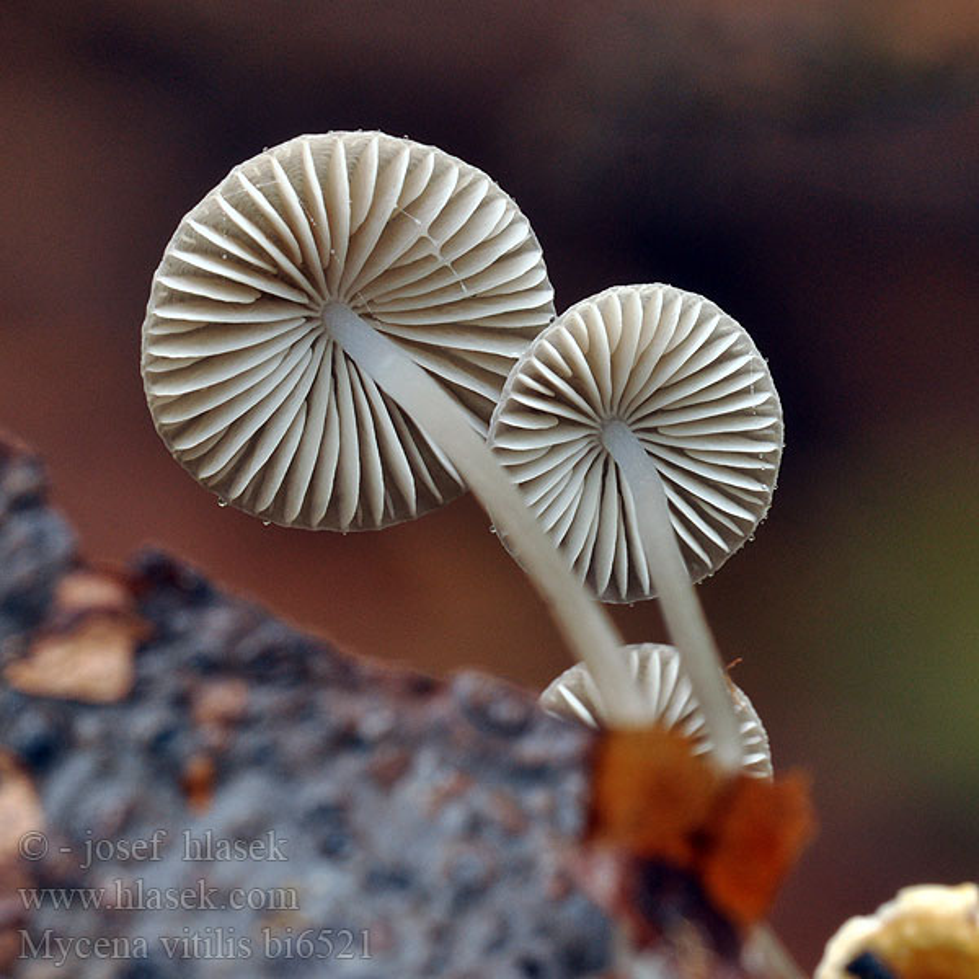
[request] The mushroom @ (358, 348) width? In centimetres, please. Leave out the unit.
[reply] 1.3
[request] Report the depth value at the slender white stem @ (496, 503). In centimetres, please. Leave out the unit.
[reply] 4.9
[request] What distance separates the mushroom @ (358, 348) from the slender white stem @ (496, 503)? In centimetres, please. Leave out the unit.
[reply] 0.7
